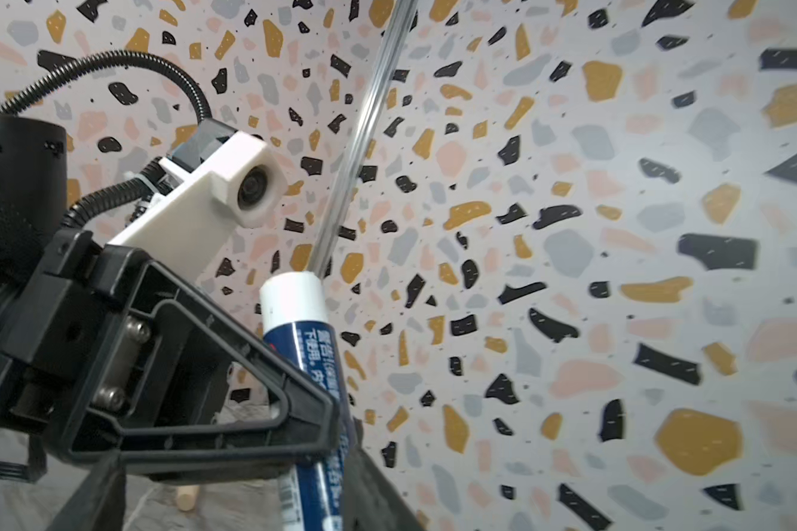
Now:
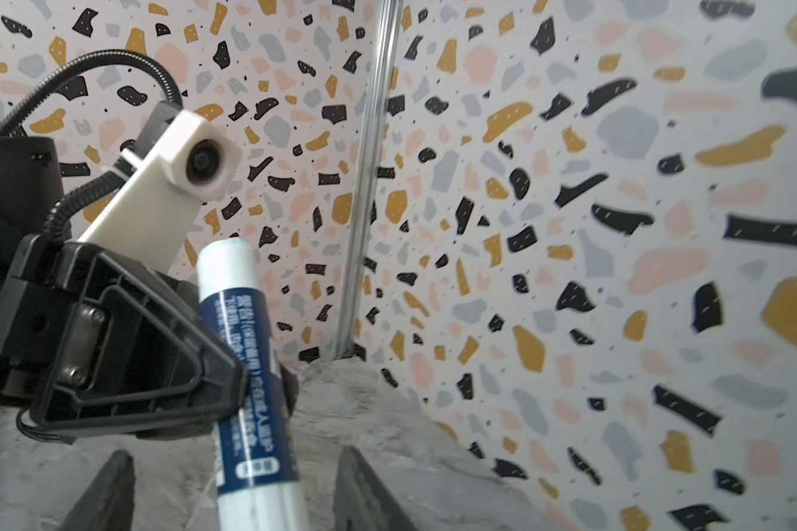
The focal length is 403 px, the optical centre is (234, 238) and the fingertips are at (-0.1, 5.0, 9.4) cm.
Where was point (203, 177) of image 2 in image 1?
[248, 202]
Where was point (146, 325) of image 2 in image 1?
[197, 350]
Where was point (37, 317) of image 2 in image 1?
[73, 324]
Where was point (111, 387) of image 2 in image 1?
[149, 416]
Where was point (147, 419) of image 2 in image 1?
[209, 456]
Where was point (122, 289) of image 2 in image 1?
[181, 305]
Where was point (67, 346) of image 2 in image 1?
[106, 362]
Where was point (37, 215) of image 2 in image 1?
[42, 210]
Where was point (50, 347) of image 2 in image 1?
[80, 361]
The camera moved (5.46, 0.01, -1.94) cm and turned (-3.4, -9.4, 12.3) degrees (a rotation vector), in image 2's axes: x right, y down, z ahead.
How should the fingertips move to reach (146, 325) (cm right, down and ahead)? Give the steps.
In image 1: (197, 350)
Lens distortion: small
With the camera's turn undone = (197, 350) rotated by (3.4, 9.4, -12.3) degrees = (285, 323)
Parallax in x = 285 - 146 = 139 px
Pixels from centre = 285 - 234 = 51 px
Depth = (focal length * move right - pixels from centre * move ahead) / parallax = (403 * 5.46 - 51 * (-1.94)) / 139 = (2200.38 - (-98.94)) / 139 = 2299.32 / 139 = 16.5 cm
Right of the camera ~ -3.6 cm
Down from the camera ~ 3.4 cm
From the fingertips = (right, down, depth) - fingertips = (-3.6, 3.4, 16.5) - (-0.1, 5.0, 9.4) = (-3.5, -1.6, 7.1) cm
Between the fingers? no
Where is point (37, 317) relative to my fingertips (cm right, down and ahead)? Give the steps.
In image 1: (73, 324)
Lens distortion: small
With the camera's turn undone = (73, 324) rotated by (3.4, 9.4, -12.3) degrees = (164, 320)
Parallax in x = 164 - 37 = 127 px
Pixels from centre = 164 - 234 = -70 px
Depth = (focal length * move right - pixels from centre * move ahead) / parallax = (403 * 5.46 - (-70) * (-1.94)) / 127 = (2200.38 - 135.8) / 127 = 2064.58 / 127 = 16.3 cm
Right of the camera ~ -7.9 cm
Down from the camera ~ 3.0 cm
From the fingertips = (right, down, depth) - fingertips = (-7.9, 3.0, 16.3) - (-0.1, 5.0, 9.4) = (-7.8, -2.0, 6.9) cm
Between the fingers? no
